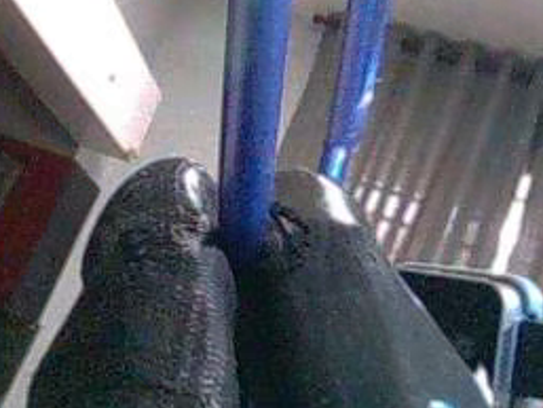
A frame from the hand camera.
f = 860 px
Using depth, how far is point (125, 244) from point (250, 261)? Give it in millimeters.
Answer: 13 mm
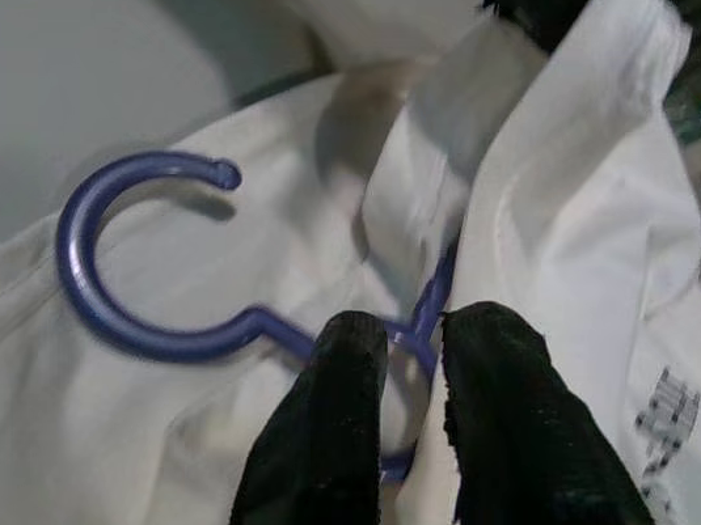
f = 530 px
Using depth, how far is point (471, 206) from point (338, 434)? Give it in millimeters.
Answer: 107 mm
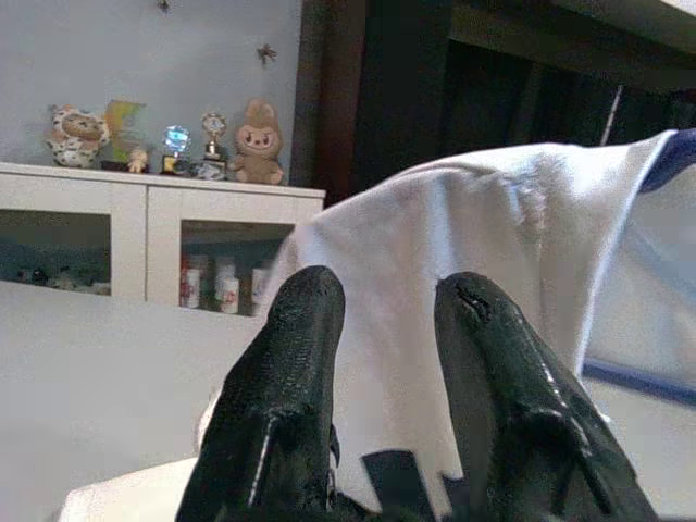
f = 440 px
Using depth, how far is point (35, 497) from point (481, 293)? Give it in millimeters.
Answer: 302 mm
